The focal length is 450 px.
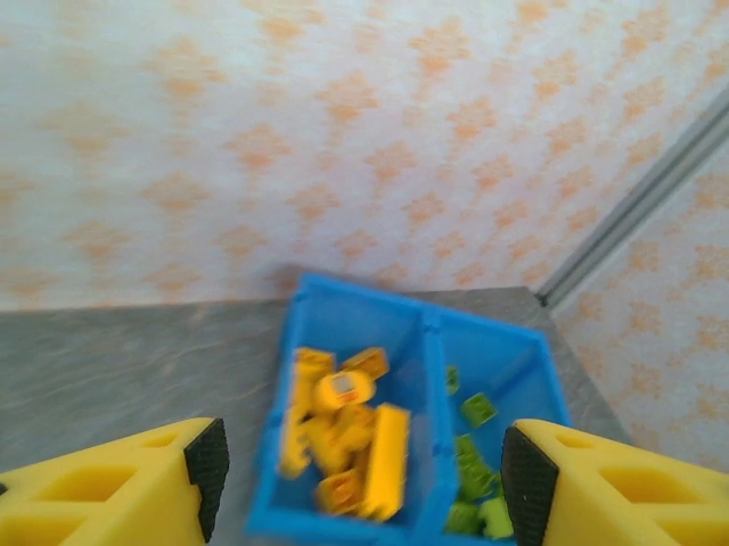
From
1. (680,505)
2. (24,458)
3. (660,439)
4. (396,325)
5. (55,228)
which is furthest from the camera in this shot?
(660,439)

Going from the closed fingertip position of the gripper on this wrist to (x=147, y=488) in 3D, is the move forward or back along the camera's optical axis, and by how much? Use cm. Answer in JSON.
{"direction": "back", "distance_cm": 3.2}

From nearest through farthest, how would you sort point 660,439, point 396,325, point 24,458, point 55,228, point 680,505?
point 680,505
point 24,458
point 55,228
point 396,325
point 660,439

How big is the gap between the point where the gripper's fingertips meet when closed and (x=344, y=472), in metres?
0.38

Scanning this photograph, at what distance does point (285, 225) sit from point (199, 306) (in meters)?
0.15

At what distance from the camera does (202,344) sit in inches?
20.25

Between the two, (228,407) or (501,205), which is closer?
(228,407)

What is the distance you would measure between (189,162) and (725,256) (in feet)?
2.14

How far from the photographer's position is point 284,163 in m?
0.44

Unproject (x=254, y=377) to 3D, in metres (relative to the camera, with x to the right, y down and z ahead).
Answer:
(-0.118, 0.117, 0.507)

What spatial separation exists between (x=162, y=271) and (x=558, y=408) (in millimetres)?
459

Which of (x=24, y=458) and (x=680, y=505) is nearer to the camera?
(x=680, y=505)

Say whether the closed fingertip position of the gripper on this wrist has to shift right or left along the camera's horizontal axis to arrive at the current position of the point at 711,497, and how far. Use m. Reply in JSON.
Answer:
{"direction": "right", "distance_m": 0.047}

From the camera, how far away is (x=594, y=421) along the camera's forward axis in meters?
0.63

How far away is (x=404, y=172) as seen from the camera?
0.50m

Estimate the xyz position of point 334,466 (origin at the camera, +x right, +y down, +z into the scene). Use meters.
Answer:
(-0.024, 0.188, 0.435)

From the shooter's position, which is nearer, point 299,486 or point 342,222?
point 299,486

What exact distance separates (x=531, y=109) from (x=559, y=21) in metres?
0.09

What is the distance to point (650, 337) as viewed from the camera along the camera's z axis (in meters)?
0.66

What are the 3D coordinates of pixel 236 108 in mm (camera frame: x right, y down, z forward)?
(-107, -144, 388)

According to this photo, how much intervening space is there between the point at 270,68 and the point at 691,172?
22.55 inches

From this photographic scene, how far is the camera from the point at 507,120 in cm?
48.6

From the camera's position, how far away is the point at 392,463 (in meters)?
0.42

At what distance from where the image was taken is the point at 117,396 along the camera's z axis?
445mm

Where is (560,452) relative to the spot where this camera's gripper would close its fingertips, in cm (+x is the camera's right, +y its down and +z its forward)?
(3.2, -0.5, -2.0)

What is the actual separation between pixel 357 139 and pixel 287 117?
0.07 meters

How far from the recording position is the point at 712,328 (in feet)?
1.92
